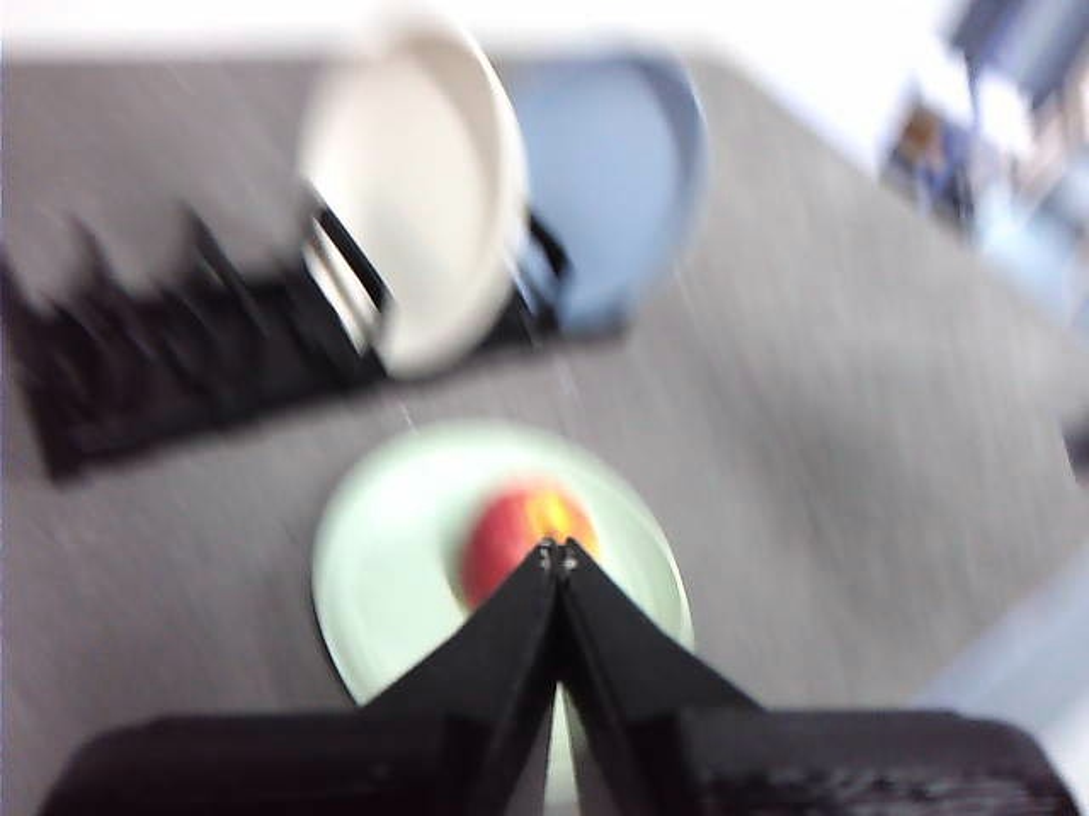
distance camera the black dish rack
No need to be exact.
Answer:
0.43 m
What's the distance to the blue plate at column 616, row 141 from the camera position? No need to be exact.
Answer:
0.57 m
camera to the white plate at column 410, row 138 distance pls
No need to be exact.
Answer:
0.51 m
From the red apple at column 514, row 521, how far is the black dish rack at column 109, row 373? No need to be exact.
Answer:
0.24 m
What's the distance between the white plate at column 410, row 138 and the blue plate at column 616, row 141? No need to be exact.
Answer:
0.15 m
